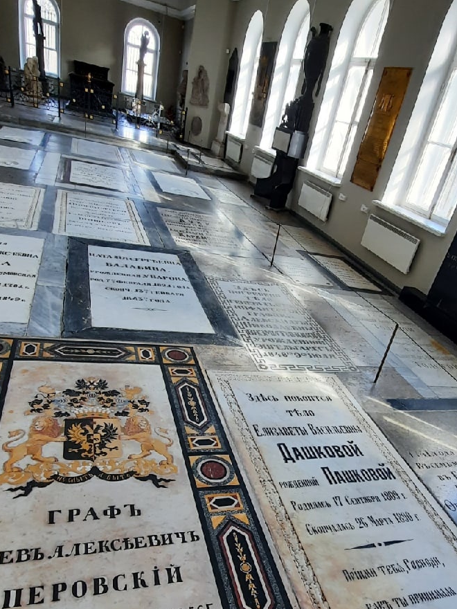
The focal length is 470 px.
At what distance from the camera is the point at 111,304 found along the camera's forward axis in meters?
3.70

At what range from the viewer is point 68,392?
2550 millimetres

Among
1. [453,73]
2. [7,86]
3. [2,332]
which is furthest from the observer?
[7,86]

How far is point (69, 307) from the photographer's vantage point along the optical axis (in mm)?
3508

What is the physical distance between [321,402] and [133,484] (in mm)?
1425

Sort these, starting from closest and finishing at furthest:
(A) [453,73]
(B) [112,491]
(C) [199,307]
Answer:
(B) [112,491] < (C) [199,307] < (A) [453,73]

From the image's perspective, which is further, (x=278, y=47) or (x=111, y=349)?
(x=278, y=47)

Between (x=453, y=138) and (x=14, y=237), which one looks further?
(x=453, y=138)

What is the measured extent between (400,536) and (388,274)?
4.44m

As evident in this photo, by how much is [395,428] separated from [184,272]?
103 inches

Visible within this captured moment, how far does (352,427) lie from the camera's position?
2.76 meters

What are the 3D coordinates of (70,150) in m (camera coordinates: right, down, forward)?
(-2.86, -2.68, 9.55)

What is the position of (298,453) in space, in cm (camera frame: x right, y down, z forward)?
(38, 82, 241)

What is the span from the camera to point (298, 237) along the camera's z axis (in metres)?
7.48

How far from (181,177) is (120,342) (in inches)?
281

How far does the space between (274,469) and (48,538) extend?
1.09 metres

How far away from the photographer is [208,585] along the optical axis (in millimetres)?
1578

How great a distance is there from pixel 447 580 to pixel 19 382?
234cm

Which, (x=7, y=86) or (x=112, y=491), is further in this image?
(x=7, y=86)

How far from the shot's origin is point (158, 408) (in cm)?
256

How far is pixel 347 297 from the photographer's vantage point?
5245 millimetres

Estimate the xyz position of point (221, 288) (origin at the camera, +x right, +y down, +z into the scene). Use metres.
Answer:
(-0.05, -0.10, 4.56)

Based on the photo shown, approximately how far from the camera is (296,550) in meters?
1.80
